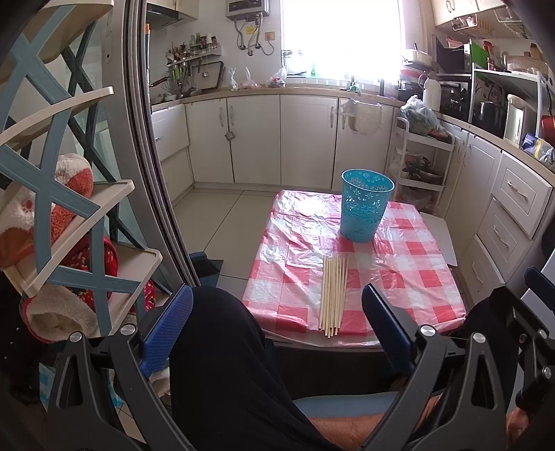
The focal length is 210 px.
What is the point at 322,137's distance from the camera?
1281mm

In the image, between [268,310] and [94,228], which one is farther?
[268,310]

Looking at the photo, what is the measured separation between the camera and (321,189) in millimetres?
1511

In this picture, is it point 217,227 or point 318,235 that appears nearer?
point 318,235

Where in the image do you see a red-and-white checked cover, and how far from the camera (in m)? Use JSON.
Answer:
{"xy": [409, 274], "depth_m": 0.420}

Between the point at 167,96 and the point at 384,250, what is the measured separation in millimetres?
2001

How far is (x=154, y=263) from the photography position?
0.364m

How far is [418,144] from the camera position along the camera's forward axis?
1.104m

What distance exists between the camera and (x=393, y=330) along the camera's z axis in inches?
2.82

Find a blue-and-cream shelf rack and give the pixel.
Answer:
(69,215)

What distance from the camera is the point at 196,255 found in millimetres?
763

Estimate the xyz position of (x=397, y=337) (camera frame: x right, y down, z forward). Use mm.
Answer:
(49, 45, 67)

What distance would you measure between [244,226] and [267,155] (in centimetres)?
52.4

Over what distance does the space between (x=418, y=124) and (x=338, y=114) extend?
19.78 inches

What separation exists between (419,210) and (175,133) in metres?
1.732

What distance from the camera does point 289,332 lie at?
33.9cm

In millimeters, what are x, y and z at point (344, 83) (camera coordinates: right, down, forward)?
(595, -1222, 1480)

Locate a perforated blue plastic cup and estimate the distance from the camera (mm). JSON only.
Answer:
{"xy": [366, 210], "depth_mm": 459}

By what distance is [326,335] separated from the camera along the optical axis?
320 mm

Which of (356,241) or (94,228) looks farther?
(356,241)
